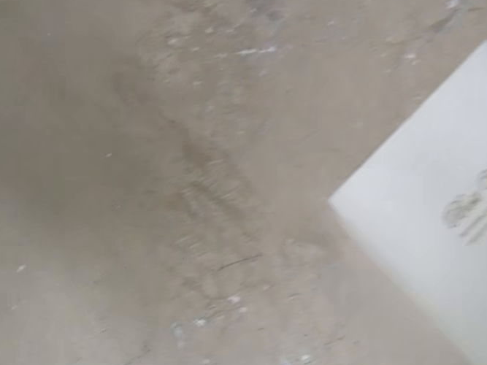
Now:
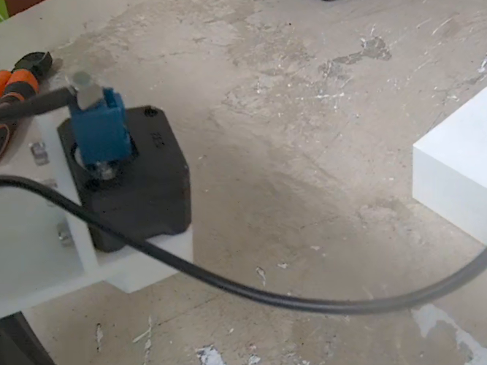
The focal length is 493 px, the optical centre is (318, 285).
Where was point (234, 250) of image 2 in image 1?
[149, 298]
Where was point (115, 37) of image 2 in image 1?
out of view
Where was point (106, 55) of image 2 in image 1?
out of view
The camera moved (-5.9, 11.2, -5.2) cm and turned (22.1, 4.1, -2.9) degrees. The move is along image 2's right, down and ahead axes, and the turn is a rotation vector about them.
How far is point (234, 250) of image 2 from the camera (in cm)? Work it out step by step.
Match in image 1: (149, 298)
Lens distortion: small
With the camera's turn undone = (149, 298) rotated by (-22.1, -4.1, 2.9) degrees = (85, 493)
Disparity in y = 493 - 250 = 243 px
Pixels from centre = 493 - 285 = 208 px
Depth = (focal length × move down - pixels from centre × move ahead) / disparity = (493 × 11.2 - 208 × (-5.2)) / 243 = (5521.6 - (-1081.6)) / 243 = 6603.2 / 243 = 27.2 cm
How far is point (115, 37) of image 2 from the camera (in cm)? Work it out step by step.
Match in image 1: out of view, so can't triangulate
Depth by eye ≈ 44.1 cm
